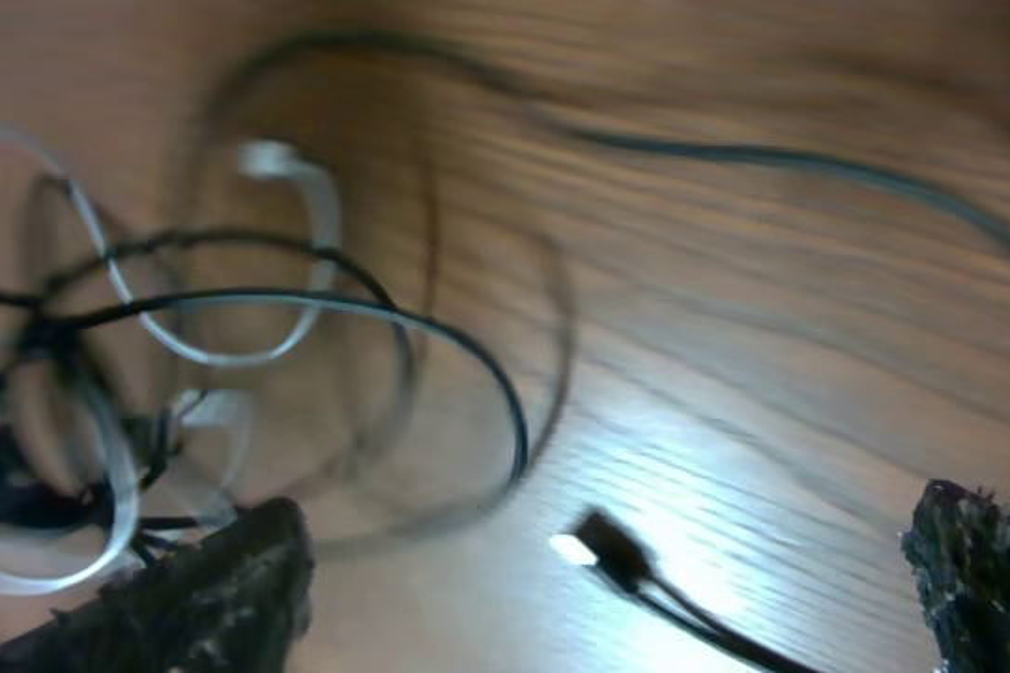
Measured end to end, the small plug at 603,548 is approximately 3.2cm.
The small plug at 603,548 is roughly 1.9cm across.
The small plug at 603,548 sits 22.7cm from the camera.
